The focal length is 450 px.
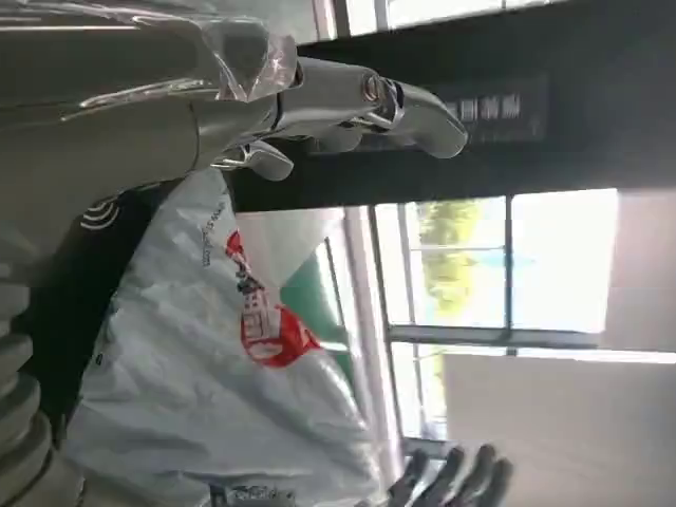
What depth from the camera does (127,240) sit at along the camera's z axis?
0.367 metres

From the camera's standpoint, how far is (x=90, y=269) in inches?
12.91

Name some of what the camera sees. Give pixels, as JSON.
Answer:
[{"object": "parcel", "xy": [216, 381]}]

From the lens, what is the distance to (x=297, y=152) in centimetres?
42.6

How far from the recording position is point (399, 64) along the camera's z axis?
36.9cm

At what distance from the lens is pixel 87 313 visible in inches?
12.66
